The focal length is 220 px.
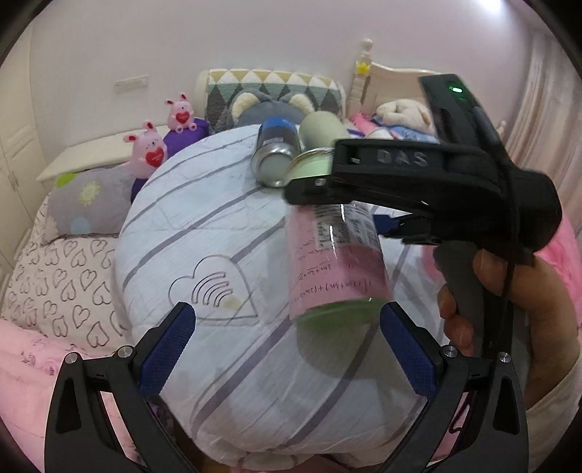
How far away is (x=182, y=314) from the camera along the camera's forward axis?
3.69 inches

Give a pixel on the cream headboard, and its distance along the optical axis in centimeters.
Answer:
(397,79), 95.2 centimeters

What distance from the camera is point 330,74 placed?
0.962 meters

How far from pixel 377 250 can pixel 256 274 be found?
3.81 inches

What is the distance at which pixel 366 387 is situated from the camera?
0.407 ft

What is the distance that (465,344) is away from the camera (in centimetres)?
7.9

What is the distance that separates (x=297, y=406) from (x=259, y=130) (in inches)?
12.77

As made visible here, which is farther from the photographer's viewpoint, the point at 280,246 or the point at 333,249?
the point at 280,246

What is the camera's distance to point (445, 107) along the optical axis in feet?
0.289

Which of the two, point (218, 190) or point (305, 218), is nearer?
point (305, 218)

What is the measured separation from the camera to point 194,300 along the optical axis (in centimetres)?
15.6

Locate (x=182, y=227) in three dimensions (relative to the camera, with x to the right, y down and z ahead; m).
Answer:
(-0.102, -0.012, 0.205)

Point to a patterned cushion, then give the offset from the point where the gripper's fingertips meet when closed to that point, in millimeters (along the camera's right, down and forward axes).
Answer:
[272, 90], offset (-58, -711, 728)

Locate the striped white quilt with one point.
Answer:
[204, 225]

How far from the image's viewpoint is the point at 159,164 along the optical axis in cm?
48.1

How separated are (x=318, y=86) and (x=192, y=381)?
1.171 meters

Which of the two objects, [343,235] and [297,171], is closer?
[343,235]

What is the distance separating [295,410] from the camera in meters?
0.112

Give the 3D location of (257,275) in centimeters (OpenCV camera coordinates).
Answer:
(-2.3, 2.9, 18.1)

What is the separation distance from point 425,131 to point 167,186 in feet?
4.269
